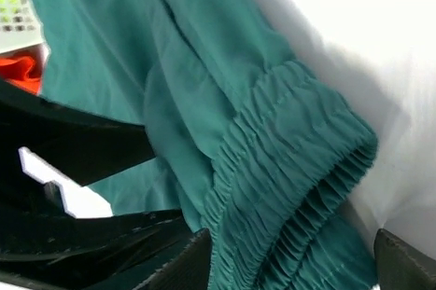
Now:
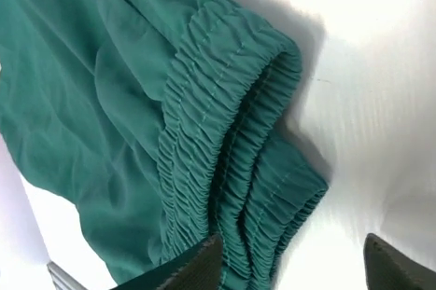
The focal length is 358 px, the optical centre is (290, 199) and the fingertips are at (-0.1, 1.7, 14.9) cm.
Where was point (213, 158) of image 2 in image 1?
[265, 246]
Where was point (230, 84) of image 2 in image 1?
[295, 173]
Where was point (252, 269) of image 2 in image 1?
out of view
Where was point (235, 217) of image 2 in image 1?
out of view
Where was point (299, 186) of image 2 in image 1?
[353, 280]
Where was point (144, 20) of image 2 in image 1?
[202, 66]
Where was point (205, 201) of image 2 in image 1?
[251, 282]
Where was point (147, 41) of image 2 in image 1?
[204, 94]
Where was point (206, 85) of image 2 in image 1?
[267, 165]
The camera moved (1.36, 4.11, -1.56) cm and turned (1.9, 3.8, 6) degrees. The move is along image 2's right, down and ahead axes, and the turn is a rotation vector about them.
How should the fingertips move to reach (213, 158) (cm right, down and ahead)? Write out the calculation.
In image 1: (265, 246)
Lens distortion: small
Without the rotation = (265, 246) rotated by (-1.9, -3.8, -6) degrees = (247, 262)
Parallax in y = 262 - 158 = 104 px
Pixels from centre = 262 - 199 = 63 px
Depth = (focal length * move down - pixels from centre * move ahead) / parallax = (358 * 4.11 - 63 * (-1.56)) / 104 = (1471.38 - (-98.28)) / 104 = 1569.66 / 104 = 15.1 cm
Right of the camera = (x - centre x) * depth / focal length = (213 - 290) * 15.1 / 358 = -3.2 cm
Down from the camera = (y - centre y) * depth / focal length = (158 - 199) * 15.1 / 358 = -1.7 cm
Offset = (right, down, depth) - fingertips = (-3.2, -1.7, 15.1) - (-0.1, 1.7, 14.9) = (-3.1, -3.4, 0.2) cm
Would the fingertips close on that exact spot? no
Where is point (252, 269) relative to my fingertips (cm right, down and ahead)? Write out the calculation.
In image 1: out of view, so can't triangulate
Depth ~ 19.1 cm
Right of the camera = (x - centre x) * depth / focal length = (252 - 290) * 19.1 / 358 = -2.0 cm
Down from the camera = (y - centre y) * depth / focal length = (269 - 199) * 19.1 / 358 = 3.7 cm
Offset = (right, down, depth) - fingertips = (-2.0, 3.7, 19.1) - (-0.1, 1.7, 14.9) = (-1.9, 2.0, 4.2) cm
Would the fingertips close on that exact spot? no
